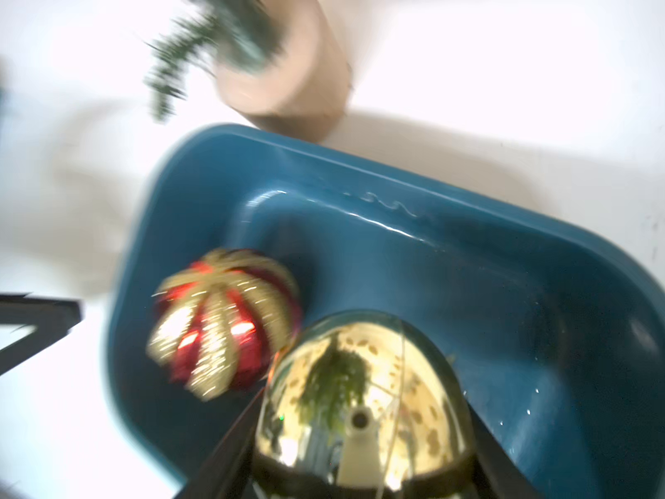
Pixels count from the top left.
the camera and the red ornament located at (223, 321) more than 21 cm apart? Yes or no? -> no
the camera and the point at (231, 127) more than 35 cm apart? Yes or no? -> no
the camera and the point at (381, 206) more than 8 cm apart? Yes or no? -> yes
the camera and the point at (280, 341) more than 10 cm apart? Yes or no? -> yes
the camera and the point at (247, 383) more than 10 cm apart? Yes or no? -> yes
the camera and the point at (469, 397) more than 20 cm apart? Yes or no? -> no
